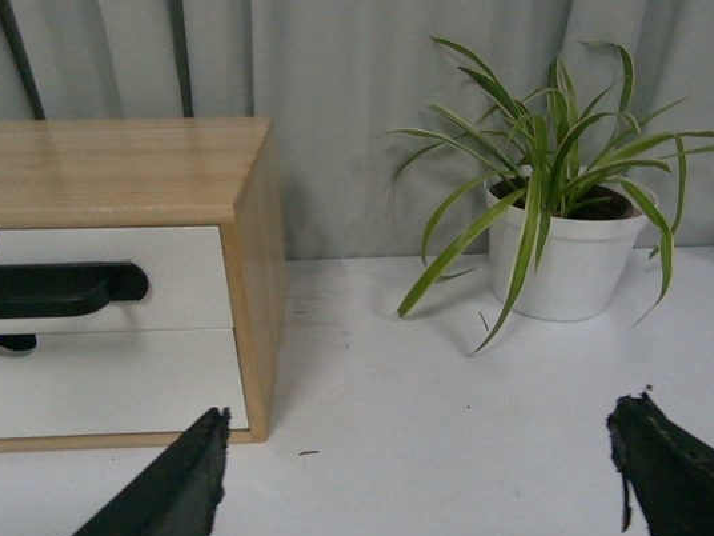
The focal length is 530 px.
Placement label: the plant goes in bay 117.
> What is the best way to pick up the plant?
Hold the pot, not the leaves.
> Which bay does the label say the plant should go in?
Bay 117.
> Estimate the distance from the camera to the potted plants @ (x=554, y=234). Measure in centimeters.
52.5 cm
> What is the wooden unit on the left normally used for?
It is normally used for storing small things.
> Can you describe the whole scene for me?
A wooden unit with white fronts and a black handle stands on the left of a white surface, and a leafy green plant in a white pot stands on the right. Grey curtains hang behind them. Two dark gripper fingers show at the bottom of the view.
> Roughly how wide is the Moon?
The Moon is about 3,475 kilometres across.
